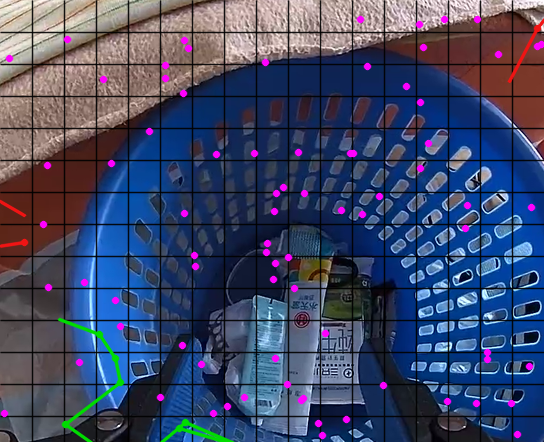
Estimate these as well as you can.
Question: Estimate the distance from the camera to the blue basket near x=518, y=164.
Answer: 0.190 m

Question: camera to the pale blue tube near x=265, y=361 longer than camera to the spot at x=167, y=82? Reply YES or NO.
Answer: YES

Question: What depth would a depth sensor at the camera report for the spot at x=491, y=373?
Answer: 0.205 m

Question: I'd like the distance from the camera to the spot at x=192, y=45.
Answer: 0.117 m

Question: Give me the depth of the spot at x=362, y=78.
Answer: 0.206 m

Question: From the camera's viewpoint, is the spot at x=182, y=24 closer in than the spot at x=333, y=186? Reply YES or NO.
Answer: YES

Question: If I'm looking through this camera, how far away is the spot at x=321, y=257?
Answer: 0.358 m

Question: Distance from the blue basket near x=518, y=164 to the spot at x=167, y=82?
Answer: 0.187 m

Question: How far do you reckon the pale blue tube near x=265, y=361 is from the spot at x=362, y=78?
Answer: 0.229 m

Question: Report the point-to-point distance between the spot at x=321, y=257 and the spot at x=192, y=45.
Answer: 0.267 m

